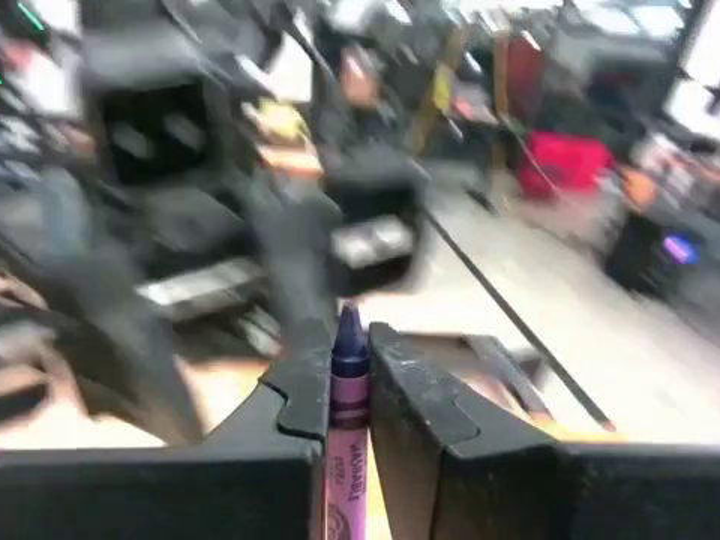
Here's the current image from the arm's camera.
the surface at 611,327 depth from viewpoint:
2.652 meters.
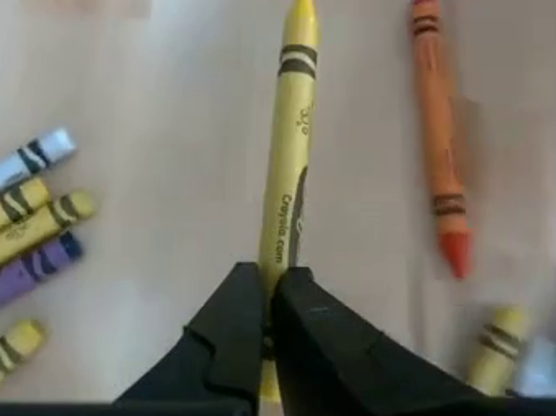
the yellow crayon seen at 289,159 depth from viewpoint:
0.109 meters.
